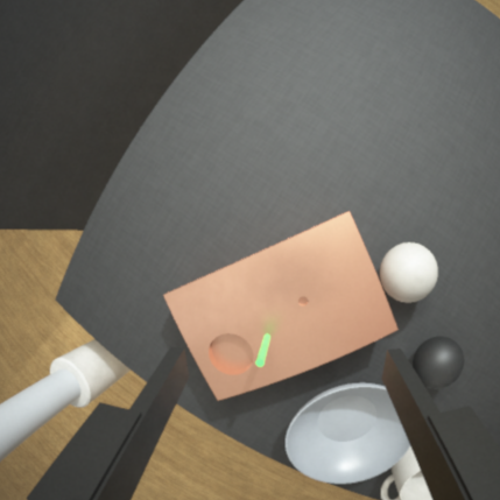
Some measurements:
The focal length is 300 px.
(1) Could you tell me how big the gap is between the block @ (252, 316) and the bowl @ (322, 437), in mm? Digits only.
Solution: 39
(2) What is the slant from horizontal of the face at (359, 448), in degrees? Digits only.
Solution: 38
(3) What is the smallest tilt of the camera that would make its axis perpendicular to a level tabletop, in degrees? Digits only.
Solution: 9
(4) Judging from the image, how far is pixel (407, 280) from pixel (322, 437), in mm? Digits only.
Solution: 249
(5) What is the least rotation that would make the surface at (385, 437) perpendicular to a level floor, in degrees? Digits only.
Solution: 48
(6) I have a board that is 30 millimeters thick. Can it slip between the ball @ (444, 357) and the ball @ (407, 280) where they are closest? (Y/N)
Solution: Y
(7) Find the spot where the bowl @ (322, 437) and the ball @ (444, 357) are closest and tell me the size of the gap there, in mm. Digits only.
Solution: 27
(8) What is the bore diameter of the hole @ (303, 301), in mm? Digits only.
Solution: 10
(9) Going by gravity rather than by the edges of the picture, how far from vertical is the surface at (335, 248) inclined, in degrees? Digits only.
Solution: 90
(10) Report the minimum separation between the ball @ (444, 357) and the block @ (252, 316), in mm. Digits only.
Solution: 57
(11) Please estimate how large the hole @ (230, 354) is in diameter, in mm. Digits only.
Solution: 49
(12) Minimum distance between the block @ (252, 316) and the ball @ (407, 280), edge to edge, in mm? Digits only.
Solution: 7
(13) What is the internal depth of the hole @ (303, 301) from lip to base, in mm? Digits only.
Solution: 6
